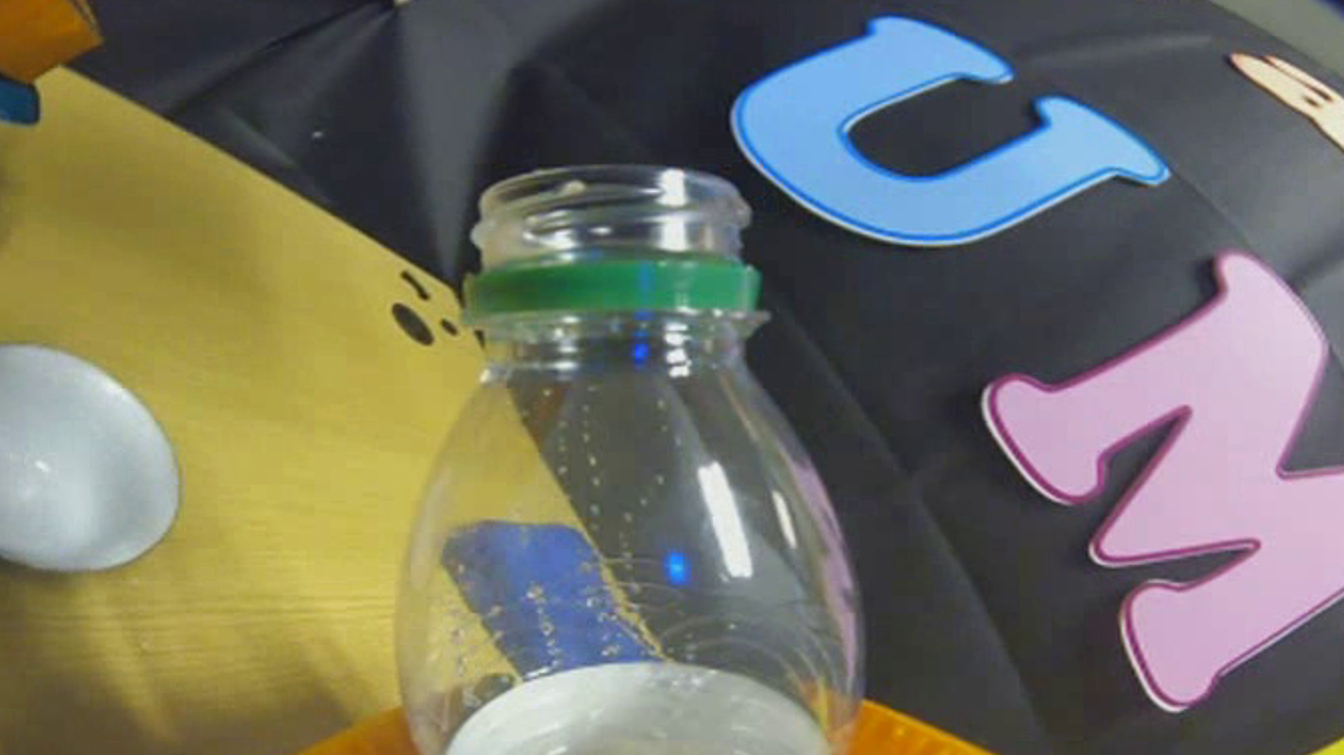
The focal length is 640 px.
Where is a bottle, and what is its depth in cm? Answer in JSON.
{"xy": [629, 589], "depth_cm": 6.9}
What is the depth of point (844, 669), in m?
0.079
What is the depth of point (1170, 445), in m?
0.349
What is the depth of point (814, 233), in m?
0.436
